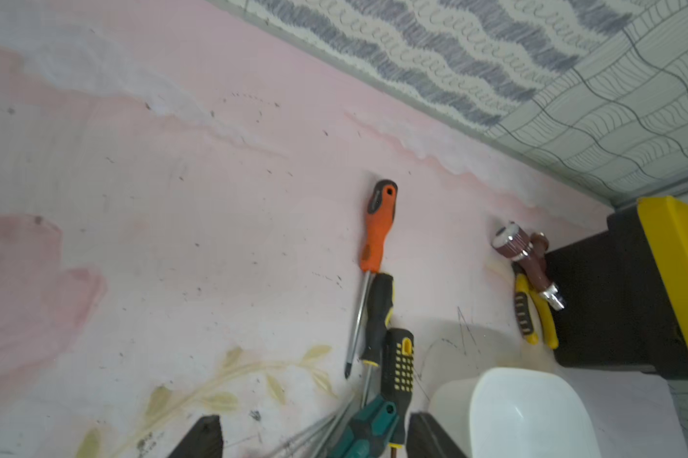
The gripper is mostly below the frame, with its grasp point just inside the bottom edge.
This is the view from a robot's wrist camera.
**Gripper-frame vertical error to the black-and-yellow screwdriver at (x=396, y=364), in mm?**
The gripper's vertical error to the black-and-yellow screwdriver at (x=396, y=364), expressed in its own frame, is 128 millimetres down.

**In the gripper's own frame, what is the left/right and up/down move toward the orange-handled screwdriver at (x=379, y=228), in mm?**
The alignment correction needed for the orange-handled screwdriver at (x=379, y=228) in the gripper's frame is 68 millimetres right and 48 millimetres down.

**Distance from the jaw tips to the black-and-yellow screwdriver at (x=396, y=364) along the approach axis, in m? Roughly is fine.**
The black-and-yellow screwdriver at (x=396, y=364) is 0.15 metres ahead.

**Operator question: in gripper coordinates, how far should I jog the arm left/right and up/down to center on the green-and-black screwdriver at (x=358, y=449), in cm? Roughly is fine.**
To center the green-and-black screwdriver at (x=358, y=449) on the tool axis, the gripper moves 3 centimetres right and 15 centimetres down.

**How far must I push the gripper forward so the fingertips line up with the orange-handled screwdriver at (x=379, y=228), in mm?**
250 millimetres or so.

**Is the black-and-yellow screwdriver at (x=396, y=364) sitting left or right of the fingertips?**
Right, no doubt.

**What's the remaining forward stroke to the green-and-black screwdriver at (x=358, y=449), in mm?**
91 millimetres forward.

